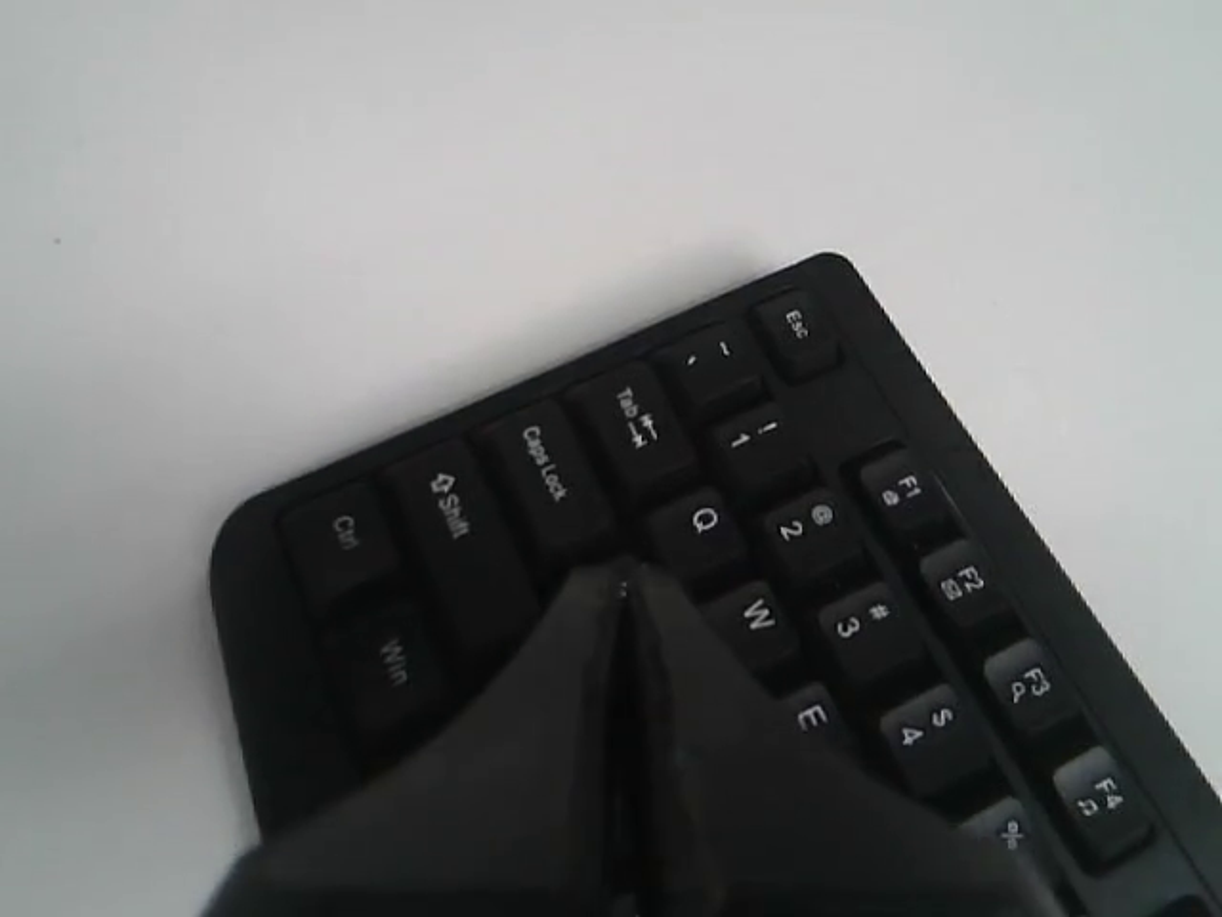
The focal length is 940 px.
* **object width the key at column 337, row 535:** 0.02 m
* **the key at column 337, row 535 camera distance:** 0.17 m
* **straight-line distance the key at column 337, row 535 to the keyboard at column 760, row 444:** 0.08 m
